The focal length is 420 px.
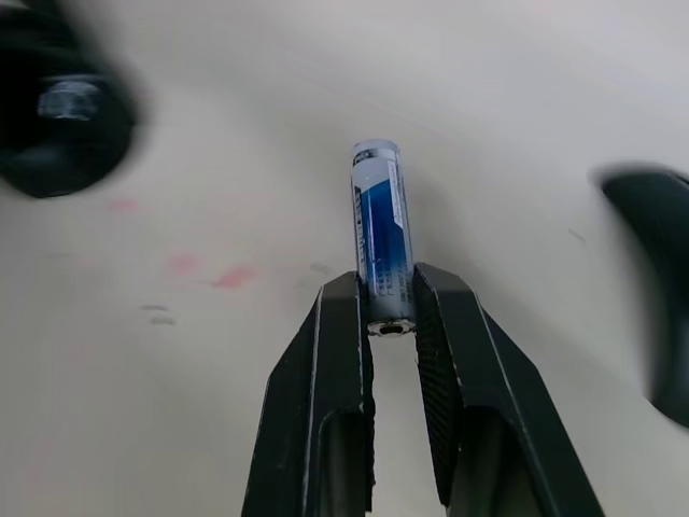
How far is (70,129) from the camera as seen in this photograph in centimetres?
15.7

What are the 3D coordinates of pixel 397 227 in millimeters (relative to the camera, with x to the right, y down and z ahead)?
(13, -6, 102)

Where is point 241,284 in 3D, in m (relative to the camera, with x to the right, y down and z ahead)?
(-0.037, 0.011, 0.156)

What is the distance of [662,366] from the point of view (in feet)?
0.506

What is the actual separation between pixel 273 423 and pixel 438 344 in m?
0.030

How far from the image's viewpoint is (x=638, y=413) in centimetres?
15.0

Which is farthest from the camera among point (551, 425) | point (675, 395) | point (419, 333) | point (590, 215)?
point (590, 215)

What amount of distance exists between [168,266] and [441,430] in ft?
0.411

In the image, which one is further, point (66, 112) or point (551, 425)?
point (66, 112)

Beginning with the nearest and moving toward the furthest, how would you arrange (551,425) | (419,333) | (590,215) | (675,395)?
(551,425) < (419,333) < (675,395) < (590,215)

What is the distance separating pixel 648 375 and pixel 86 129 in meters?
0.232

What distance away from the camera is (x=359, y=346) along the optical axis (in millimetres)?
68

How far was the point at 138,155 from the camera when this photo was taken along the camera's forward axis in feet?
0.589

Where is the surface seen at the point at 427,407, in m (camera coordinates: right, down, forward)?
(0.015, 0.027, 0.075)

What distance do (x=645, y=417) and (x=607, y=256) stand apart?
0.063 meters

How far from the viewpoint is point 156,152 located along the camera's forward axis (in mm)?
181

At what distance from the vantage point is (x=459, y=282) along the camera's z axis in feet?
0.276

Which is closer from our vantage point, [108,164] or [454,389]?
[454,389]

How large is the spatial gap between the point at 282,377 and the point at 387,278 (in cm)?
3.7

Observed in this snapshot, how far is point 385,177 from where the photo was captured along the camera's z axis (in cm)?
11.1

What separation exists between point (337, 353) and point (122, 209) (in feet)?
0.454

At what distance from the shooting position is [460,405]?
0.060 m
